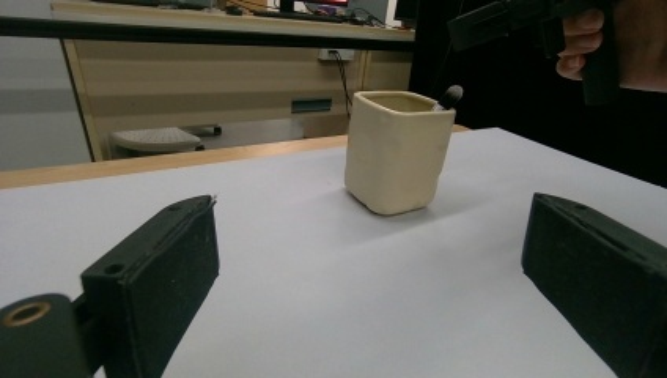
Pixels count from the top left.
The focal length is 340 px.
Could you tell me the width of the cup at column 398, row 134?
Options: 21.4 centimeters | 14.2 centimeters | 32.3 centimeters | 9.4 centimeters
9.4 centimeters

